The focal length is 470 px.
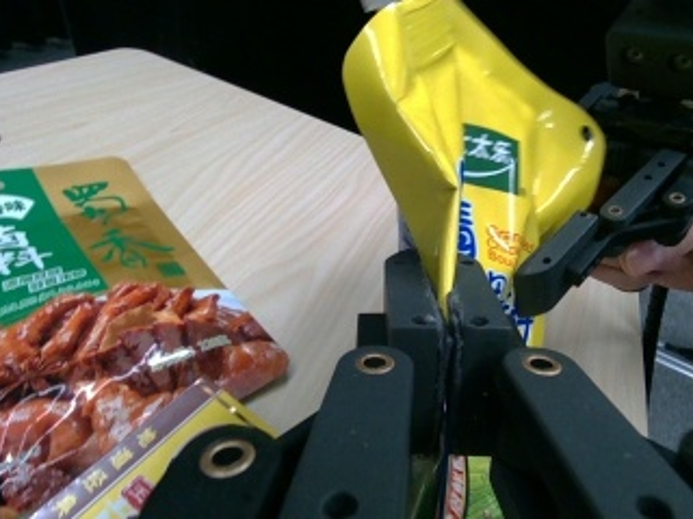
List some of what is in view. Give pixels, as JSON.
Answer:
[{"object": "pouch", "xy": [449, 139]}]

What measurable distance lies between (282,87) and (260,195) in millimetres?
761

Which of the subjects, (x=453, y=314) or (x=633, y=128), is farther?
(x=633, y=128)

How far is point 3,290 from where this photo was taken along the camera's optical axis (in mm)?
261

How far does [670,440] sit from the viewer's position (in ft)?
3.288

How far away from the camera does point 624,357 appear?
1.025ft

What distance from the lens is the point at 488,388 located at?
0.079m

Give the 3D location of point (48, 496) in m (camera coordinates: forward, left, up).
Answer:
(0.193, 0.115, -0.092)

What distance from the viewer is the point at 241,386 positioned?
245mm

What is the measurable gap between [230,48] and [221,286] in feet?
3.082

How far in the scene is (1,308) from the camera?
9.95 inches

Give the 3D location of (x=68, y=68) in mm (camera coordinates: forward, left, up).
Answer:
(491, 275, 191)

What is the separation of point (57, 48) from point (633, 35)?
234.7 cm

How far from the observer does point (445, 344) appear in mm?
80

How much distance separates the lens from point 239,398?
0.793 feet

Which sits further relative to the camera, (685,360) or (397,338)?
(685,360)

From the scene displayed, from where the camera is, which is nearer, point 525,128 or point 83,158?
point 525,128
